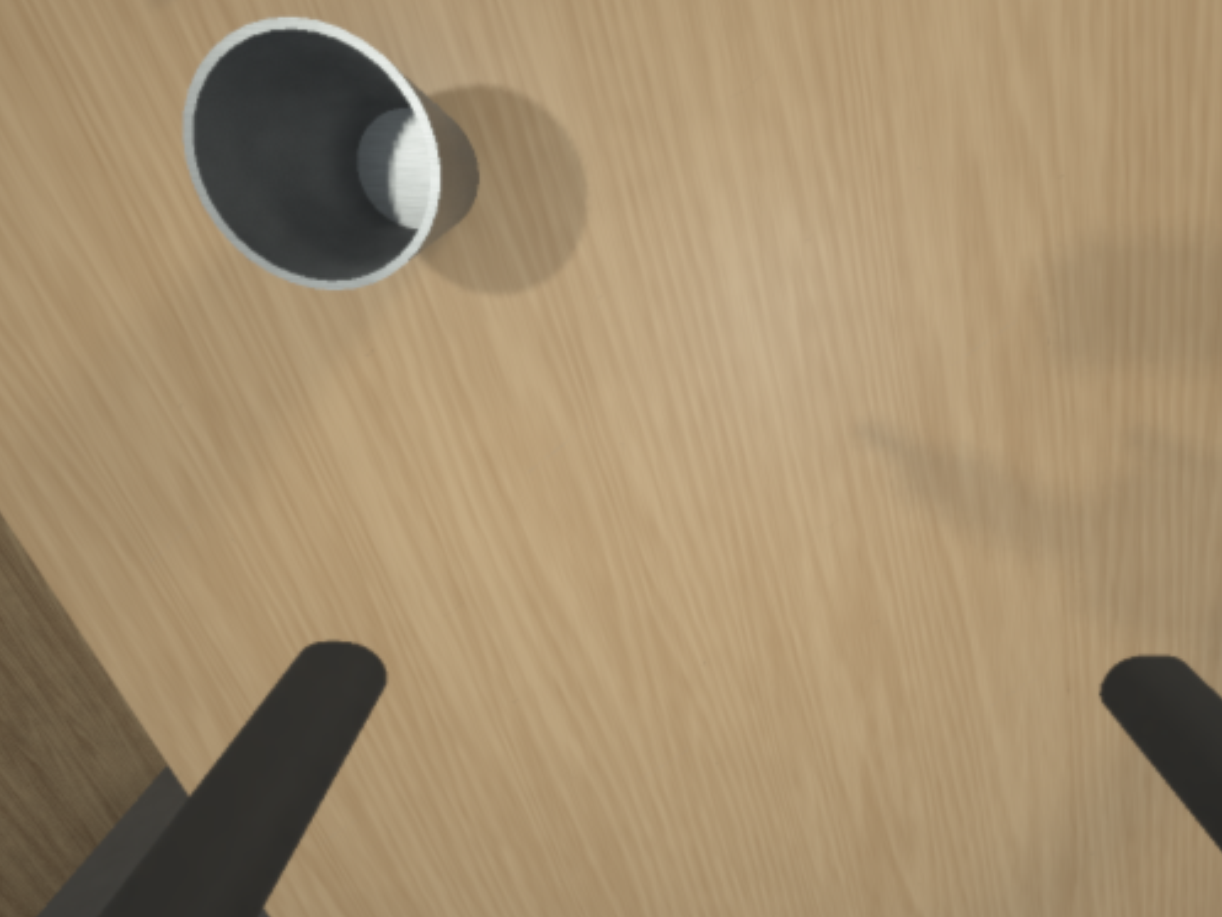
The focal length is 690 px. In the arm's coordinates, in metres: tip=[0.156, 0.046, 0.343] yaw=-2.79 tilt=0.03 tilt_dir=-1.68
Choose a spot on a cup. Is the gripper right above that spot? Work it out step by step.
Cup: at (323, 153)
Going straight down, the gripper lands at: (682, 308)
Offset right in the picture ~ -0.151 m
Offset up in the picture ~ 0.066 m
Picture right, in the arm's axes = (cos(yaw), sin(yaw)) = (cos(-2.79), sin(-2.79)) = (-0.939, -0.344)
Picture up, in the arm's axes = (-sin(yaw), cos(yaw)) = (0.344, -0.939)
Move = offset right * picture right + offset up * picture up = -0.151 * (-0.939, -0.344) + 0.066 * (0.344, -0.939) = (0.164, -0.010) m
New position = tip + move = (0.156, 0.046) + (0.164, -0.010) = (0.320, 0.036) m
Length of the move = sqrt(0.164**2 + (-0.010)**2) = 0.164 m
Lined up (within 0.02 m)? 0.164 >= 0.02, so no
